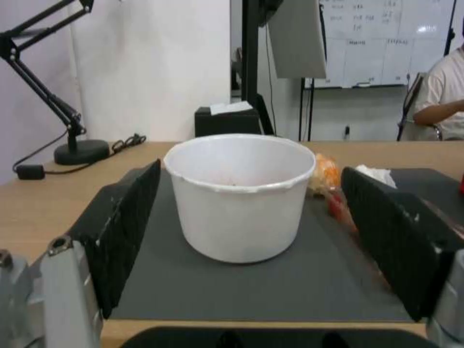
Query: Can I get the width of the white round bowl?
1: 0.172 m
2: 0.364 m
3: 0.773 m
Result: 1
